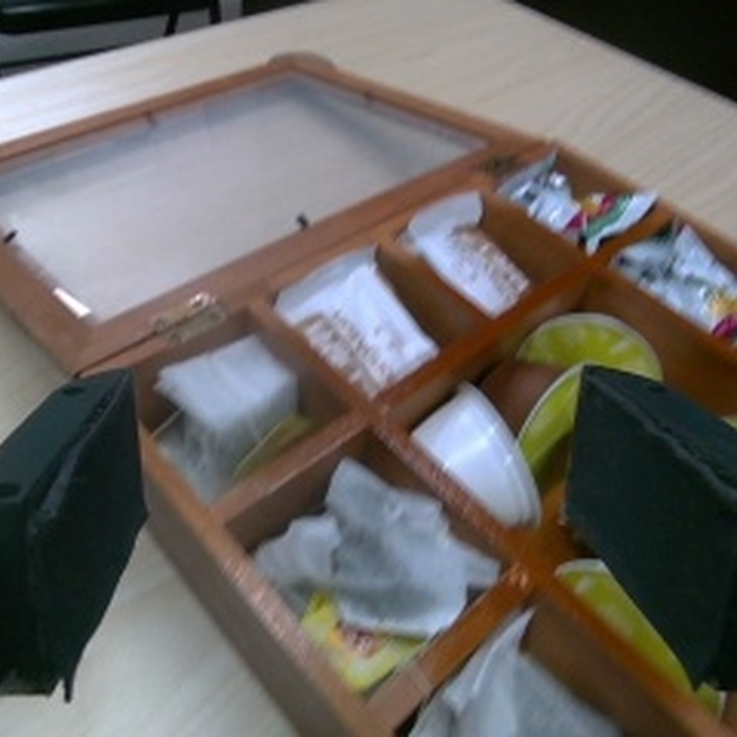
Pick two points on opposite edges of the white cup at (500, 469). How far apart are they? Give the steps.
True size ≈ 4.4 cm
Edge pixels: (439, 409), (539, 508)
Size in pixels = √((539 − 439)² + (508 − 409)²) = 141 px
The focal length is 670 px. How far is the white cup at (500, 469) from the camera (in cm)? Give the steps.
Distance = focal length × true size / size in pixels = 670 × 4.4 / 141 = 20.9 cm
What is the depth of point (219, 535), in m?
0.176
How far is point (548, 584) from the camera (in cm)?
17.6
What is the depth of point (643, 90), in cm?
49.9
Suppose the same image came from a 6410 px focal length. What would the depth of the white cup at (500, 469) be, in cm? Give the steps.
Distance = focal length × true size / size in pixels = 6410 × 4.4 / 141 = 200.0 cm
